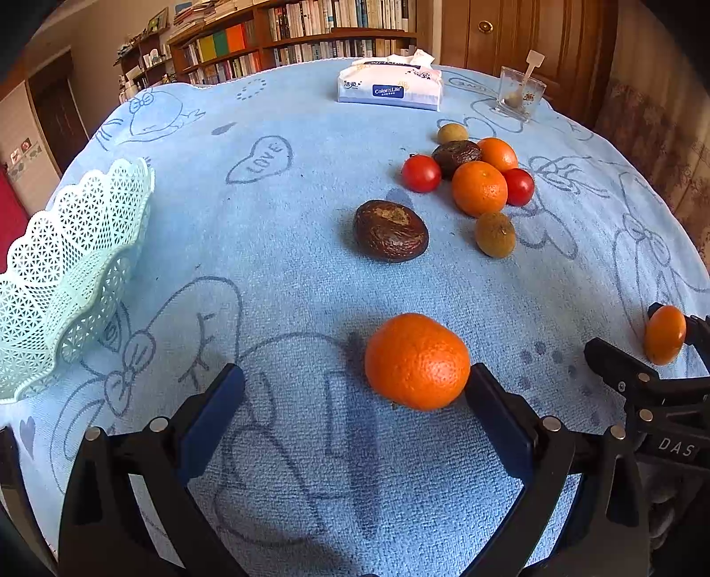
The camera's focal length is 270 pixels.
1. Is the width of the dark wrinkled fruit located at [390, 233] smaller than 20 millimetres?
nope
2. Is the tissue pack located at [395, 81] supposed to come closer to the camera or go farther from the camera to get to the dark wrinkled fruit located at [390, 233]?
closer
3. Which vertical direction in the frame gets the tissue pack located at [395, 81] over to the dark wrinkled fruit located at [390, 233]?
down
